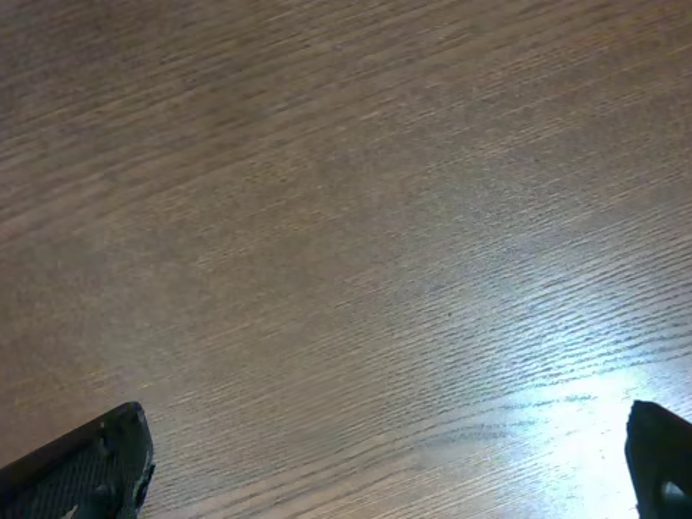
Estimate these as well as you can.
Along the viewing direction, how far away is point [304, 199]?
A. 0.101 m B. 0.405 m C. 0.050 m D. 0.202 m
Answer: D.
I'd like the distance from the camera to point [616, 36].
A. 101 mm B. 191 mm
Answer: B.
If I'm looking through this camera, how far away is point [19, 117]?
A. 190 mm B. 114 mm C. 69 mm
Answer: A.
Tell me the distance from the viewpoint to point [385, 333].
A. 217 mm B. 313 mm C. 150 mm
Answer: A.
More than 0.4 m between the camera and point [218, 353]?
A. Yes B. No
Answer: B.
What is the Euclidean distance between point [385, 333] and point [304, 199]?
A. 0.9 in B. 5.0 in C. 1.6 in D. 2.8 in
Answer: D.
